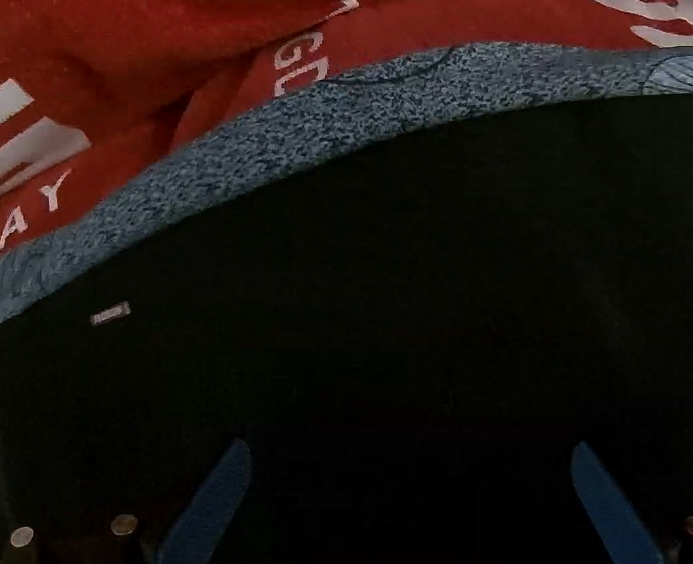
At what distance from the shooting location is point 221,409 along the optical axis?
141 millimetres

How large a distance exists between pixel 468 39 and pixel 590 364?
173mm

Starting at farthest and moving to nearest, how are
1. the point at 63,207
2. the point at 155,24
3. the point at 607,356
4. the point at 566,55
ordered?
the point at 63,207 → the point at 155,24 → the point at 566,55 → the point at 607,356

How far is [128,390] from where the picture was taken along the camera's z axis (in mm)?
153

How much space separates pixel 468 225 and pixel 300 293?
0.063 metres

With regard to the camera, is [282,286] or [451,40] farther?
[451,40]

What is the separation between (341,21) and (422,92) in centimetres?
12.3

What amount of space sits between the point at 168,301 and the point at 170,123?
0.144m

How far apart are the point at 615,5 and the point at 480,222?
0.211 m

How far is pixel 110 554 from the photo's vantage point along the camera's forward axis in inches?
2.38

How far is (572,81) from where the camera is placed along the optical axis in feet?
0.430

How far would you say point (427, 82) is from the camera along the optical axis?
0.137m

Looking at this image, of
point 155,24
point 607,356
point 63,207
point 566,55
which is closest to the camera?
point 607,356

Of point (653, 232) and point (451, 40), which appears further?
point (451, 40)

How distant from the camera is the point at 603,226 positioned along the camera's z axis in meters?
0.125

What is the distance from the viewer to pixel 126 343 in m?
0.158

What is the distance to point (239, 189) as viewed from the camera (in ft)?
0.497

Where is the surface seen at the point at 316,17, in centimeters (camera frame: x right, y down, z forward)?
(-2.4, -16.0, 21.3)

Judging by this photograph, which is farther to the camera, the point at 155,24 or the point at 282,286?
the point at 155,24

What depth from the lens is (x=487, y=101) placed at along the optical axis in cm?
13.2

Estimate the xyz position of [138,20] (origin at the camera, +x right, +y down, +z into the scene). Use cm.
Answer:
(-11.5, -13.8, 16.6)

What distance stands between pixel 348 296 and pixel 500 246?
0.054 meters

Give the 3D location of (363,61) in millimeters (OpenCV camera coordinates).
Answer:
(5, -117, 197)
